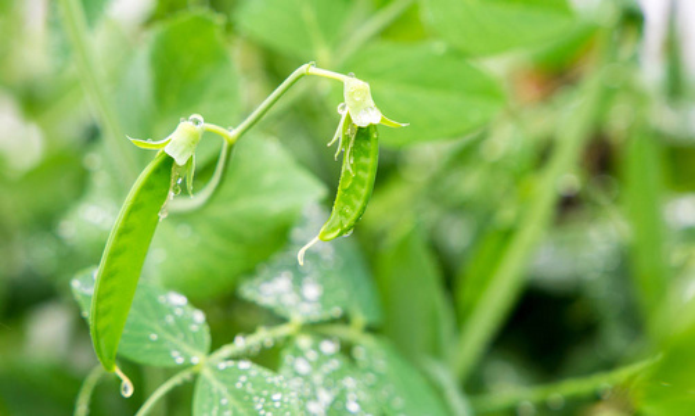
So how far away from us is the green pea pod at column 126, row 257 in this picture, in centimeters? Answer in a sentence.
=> The green pea pod at column 126, row 257 lies at roughly 24.3 centimeters from the camera.
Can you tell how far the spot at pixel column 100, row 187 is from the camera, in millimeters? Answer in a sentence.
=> The camera is separated from the spot at pixel column 100, row 187 by 346 millimeters.
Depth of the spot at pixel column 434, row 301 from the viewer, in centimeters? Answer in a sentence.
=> The camera is separated from the spot at pixel column 434, row 301 by 33.9 centimeters.
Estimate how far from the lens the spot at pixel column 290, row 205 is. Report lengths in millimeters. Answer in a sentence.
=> The camera sees the spot at pixel column 290, row 205 at a depth of 319 millimeters.
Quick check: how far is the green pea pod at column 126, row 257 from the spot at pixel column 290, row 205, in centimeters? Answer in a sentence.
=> The Euclidean distance from the green pea pod at column 126, row 257 to the spot at pixel column 290, row 205 measures 8.5 centimeters.
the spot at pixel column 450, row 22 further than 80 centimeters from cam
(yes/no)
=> no
